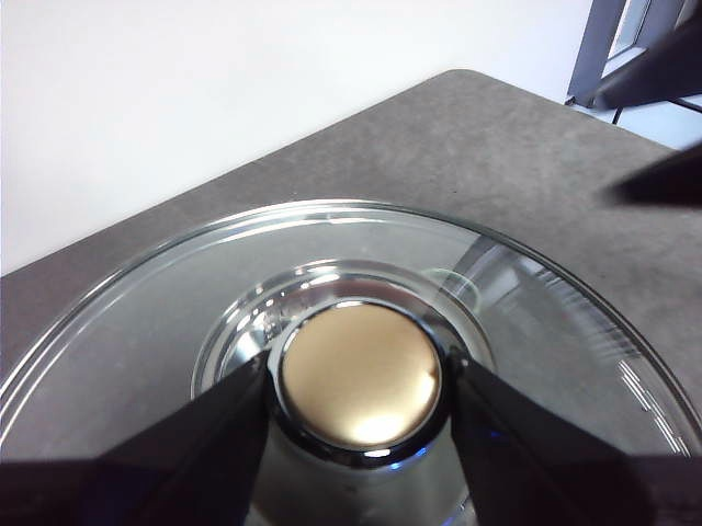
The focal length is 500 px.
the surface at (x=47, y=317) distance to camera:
622 millimeters.
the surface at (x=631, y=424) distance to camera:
181 millimeters.
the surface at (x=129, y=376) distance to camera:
183 millimeters.
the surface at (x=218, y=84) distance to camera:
739 millimeters.
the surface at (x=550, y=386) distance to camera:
198 millimeters.
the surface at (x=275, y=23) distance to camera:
748 millimeters.
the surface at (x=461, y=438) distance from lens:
117 millimeters.
